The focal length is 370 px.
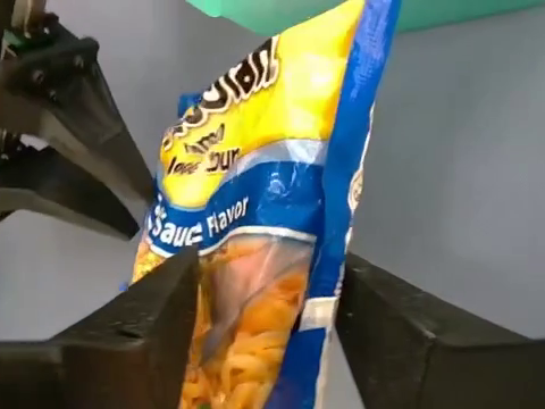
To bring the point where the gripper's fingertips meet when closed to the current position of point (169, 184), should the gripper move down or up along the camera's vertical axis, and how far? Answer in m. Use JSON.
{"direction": "up", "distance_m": 0.025}

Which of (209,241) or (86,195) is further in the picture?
(86,195)

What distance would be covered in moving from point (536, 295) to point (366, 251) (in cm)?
5.1

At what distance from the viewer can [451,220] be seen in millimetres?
130

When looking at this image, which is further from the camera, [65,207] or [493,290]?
[65,207]

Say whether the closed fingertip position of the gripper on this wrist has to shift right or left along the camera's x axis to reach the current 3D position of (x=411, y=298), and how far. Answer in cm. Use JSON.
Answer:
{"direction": "right", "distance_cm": 2.8}

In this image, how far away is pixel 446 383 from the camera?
0.059 m

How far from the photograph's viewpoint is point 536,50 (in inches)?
4.80

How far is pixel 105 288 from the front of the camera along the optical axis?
0.216 meters

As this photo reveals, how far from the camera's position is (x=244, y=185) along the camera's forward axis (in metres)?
0.099

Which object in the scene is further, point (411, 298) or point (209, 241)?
point (209, 241)

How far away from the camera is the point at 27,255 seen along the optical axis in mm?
266

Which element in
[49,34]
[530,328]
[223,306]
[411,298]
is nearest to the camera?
[411,298]

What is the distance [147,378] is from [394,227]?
0.104m

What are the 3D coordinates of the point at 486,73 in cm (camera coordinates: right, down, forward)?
(7.0, -4.3, 12.8)

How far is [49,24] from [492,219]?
0.179 metres

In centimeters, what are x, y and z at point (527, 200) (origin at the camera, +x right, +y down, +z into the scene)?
(7.7, -0.1, 12.0)

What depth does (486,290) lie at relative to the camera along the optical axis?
4.86 inches

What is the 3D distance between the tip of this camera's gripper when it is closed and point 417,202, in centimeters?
6.0

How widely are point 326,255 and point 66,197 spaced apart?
146 mm

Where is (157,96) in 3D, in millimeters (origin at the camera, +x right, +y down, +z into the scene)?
(-67, -63, 207)

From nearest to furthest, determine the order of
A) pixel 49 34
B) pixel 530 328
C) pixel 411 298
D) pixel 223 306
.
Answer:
pixel 411 298, pixel 223 306, pixel 530 328, pixel 49 34

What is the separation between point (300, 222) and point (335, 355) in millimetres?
80

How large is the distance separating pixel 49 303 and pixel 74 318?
1.27 inches

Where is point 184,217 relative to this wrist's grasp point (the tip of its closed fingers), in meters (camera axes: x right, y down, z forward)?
(-0.028, -0.014, 0.010)

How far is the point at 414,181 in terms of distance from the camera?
136 millimetres

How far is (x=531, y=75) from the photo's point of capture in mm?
122
